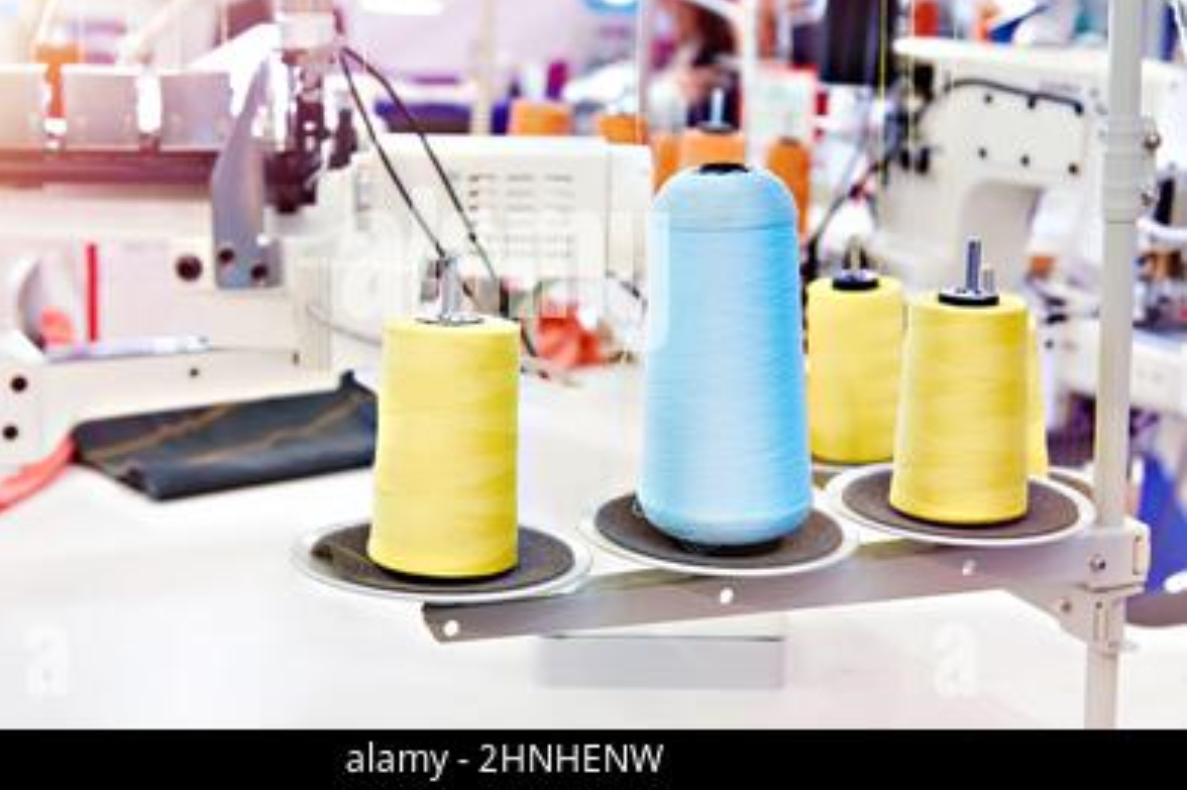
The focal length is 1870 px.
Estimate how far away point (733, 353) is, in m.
1.52
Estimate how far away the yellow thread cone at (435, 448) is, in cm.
151.3
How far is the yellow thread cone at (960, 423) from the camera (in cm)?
164.4
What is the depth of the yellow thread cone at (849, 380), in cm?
204.5
